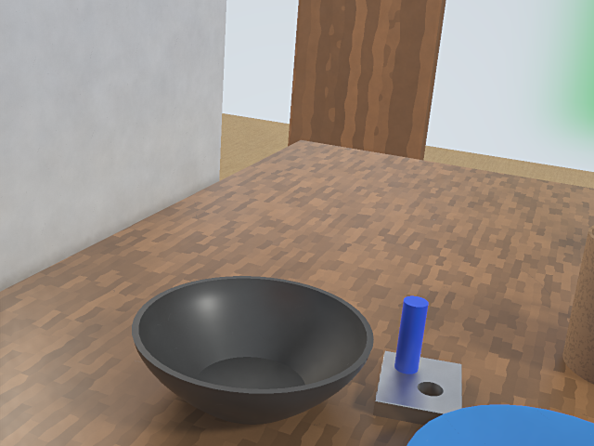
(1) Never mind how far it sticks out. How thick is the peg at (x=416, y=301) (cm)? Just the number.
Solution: 1.7
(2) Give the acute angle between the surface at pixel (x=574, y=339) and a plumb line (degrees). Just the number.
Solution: 1
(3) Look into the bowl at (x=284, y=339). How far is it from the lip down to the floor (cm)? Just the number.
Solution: 4.6
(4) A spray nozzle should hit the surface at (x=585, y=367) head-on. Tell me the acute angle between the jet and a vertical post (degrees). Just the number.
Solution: 88
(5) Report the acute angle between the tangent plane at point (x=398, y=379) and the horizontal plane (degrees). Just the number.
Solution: 0
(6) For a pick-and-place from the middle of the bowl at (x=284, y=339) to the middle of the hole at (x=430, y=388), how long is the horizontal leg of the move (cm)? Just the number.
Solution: 12.2
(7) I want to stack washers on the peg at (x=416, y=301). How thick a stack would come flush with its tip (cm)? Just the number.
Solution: 5.2
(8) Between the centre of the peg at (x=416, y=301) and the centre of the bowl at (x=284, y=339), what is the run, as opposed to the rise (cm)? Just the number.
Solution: 11.2
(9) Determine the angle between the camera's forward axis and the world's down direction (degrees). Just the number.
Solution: 70
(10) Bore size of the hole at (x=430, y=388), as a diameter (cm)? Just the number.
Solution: 1.8
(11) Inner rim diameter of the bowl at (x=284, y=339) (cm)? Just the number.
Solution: 14.9
